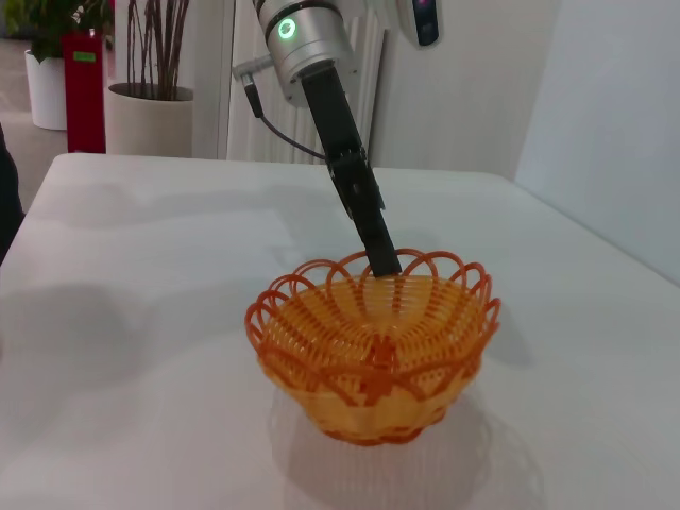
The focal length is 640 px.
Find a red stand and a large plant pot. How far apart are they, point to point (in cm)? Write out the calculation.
Red stand: pixel (83, 48), depth ≈ 306.6 cm
Large plant pot: pixel (46, 77), depth ≈ 332.9 cm
Gap across the image ≈ 30.4 cm
Depth gap = 332.9 − 306.6 = 26.3 cm
Total distance = √(gap across the image² + depth gap²) = √(30.4² + 26.3²) = 40.2 cm
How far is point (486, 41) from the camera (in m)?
1.182
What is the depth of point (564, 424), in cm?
40.4
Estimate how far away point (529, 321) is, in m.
0.528
